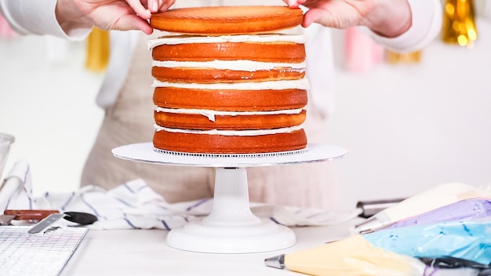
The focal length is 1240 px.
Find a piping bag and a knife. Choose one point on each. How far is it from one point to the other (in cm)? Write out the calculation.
Piping bag: pixel (421, 205), depth ≈ 166.7 cm
Knife: pixel (45, 223), depth ≈ 161.2 cm
Difference across the image ≈ 49.7 cm
Depth difference = 166.7 − 161.2 = 5.5 cm
Straight-line distance = √(difference across the image² + depth difference²) = √(49.7² + 5.5²) = 50.0 cm
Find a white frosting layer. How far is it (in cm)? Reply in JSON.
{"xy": [227, 40], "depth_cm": 158.3}
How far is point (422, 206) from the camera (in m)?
1.665
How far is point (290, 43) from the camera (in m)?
1.628
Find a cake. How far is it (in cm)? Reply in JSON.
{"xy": [228, 80], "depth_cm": 158.9}
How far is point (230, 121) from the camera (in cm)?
159.5
